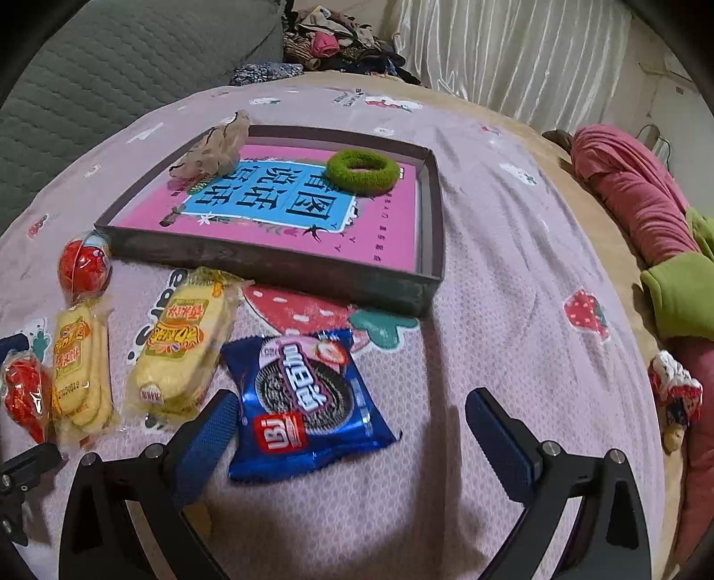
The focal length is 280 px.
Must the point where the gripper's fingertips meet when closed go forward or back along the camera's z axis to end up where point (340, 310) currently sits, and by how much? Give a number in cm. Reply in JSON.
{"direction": "forward", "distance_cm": 4.1}

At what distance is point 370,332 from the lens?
162 millimetres

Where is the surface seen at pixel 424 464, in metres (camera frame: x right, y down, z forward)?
(0.033, 0.072, 0.112)

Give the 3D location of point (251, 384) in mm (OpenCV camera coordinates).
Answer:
(-43, 30, 105)

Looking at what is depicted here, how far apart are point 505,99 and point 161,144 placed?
8.396 ft

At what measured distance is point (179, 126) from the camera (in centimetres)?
35.0

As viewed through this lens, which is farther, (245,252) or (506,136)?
(506,136)

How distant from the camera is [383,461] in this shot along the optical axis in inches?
4.39

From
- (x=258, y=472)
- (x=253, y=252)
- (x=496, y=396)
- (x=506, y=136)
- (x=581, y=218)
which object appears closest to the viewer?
(x=258, y=472)

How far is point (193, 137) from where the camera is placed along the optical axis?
317 mm

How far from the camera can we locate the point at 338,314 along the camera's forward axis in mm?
168

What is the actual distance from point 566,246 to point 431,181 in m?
0.19

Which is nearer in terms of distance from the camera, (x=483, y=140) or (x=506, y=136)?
(x=483, y=140)

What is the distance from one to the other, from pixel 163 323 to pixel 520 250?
0.29 meters

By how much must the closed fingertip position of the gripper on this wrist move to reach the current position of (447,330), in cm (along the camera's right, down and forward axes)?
(5.4, -2.6, 2.7)

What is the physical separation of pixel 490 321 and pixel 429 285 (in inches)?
2.10

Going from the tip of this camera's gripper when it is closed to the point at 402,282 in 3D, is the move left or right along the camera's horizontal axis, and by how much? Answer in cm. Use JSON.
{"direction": "right", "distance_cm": 2.6}

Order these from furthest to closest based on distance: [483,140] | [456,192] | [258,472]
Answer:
[483,140] → [456,192] → [258,472]

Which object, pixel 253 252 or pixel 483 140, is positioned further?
pixel 483 140

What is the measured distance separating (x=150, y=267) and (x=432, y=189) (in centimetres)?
26.3

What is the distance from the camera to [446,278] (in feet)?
0.62

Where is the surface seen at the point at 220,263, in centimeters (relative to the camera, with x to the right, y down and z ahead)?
(-9.1, -3.2, 16.8)

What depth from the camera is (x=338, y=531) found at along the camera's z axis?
0.09 metres

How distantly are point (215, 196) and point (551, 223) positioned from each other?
394 millimetres

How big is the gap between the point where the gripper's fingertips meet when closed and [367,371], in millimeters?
16

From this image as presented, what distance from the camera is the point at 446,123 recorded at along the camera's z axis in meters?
0.46

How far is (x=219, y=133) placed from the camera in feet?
0.71
